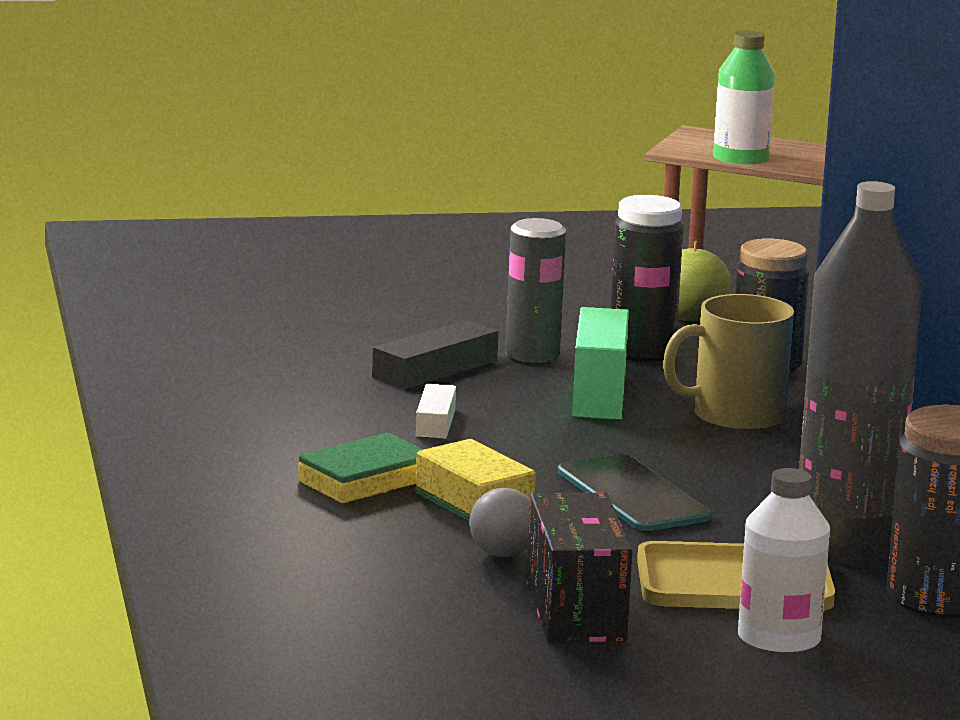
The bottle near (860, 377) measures 0.1 m across.
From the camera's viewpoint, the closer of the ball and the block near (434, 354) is the ball.
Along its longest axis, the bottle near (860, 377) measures 0.3 m.
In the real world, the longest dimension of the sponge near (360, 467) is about 0.1 m.
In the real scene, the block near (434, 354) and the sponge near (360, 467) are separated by 0.3 m, point to point.
